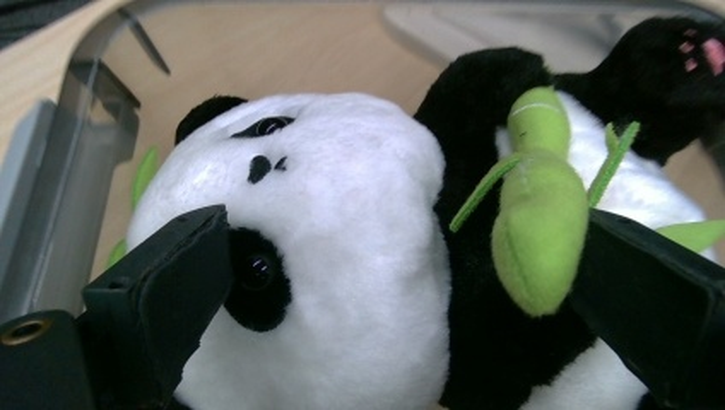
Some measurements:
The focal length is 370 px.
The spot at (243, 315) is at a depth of ninety-eight millimetres.
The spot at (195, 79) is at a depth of two hundred sixty-nine millimetres.
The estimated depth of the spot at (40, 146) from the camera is one hundred nineteen millimetres.
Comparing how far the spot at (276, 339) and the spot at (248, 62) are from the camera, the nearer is the spot at (276, 339).
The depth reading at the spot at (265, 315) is ninety-eight millimetres.
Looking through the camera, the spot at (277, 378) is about one hundred millimetres away.
